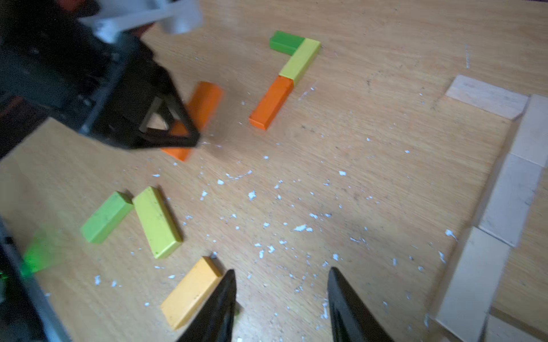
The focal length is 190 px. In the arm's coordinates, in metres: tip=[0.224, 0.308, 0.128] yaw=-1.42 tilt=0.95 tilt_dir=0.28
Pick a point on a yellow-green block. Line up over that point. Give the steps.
Yellow-green block: pixel (155, 217)
Spot straight below the gripper: (297, 277)
Gap right in the image ≈ -0.174 m
Gap up in the image ≈ 0.061 m
Image right, in the arm's axes = (cos(yaw), sin(yaw)) = (cos(-1.42), sin(-1.42)) = (0.150, -0.989)
Image up, in the arm's axes = (-sin(yaw), cos(yaw)) = (0.989, 0.150)
Move = gap right × image right + gap up × image up = -0.174 × (0.150, -0.989) + 0.061 × (0.989, 0.150) = (0.034, 0.181) m
Target = tip + move = (0.224, 0.308) + (0.034, 0.181) = (0.258, 0.489) m
Length of the move = √(0.034² + 0.181²) = 0.184 m
Lined up already (within 0.02 m)? 0.184 ≥ 0.02, so no
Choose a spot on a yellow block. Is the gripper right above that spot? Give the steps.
Yellow block: pixel (198, 283)
Spot straight below the gripper: (297, 277)
Gap right in the image ≈ -0.102 m
Gap up in the image ≈ -0.006 m
Image right, in the arm's axes = (cos(yaw), sin(yaw)) = (cos(-1.42), sin(-1.42)) = (0.150, -0.989)
Image up, in the arm's axes = (-sin(yaw), cos(yaw)) = (0.989, 0.150)
Move = gap right × image right + gap up × image up = -0.102 × (0.150, -0.989) + (-0.006) × (0.989, 0.150) = (-0.021, 0.100) m
Target = tip + move = (0.224, 0.308) + (-0.021, 0.100) = (0.203, 0.408) m
Length of the move = √((-0.021)² + 0.100²) = 0.102 m
Lined up (within 0.02 m)? 0.102 ≥ 0.02, so no
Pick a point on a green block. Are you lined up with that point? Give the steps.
Green block: pixel (109, 215)
Spot straight below the gripper: (297, 277)
Gap right in the image ≈ -0.244 m
Gap up in the image ≈ 0.065 m
Image right, in the arm's axes = (cos(yaw), sin(yaw)) = (cos(-1.42), sin(-1.42)) = (0.150, -0.989)
Image up, in the arm's axes = (-sin(yaw), cos(yaw)) = (0.989, 0.150)
Move = gap right × image right + gap up × image up = -0.244 × (0.150, -0.989) + 0.065 × (0.989, 0.150) = (0.028, 0.251) m
Target = tip + move = (0.224, 0.308) + (0.028, 0.251) = (0.252, 0.559) m
Length of the move = √(0.028² + 0.251²) = 0.253 m
Lined up (within 0.02 m)? 0.253 ≥ 0.02, so no
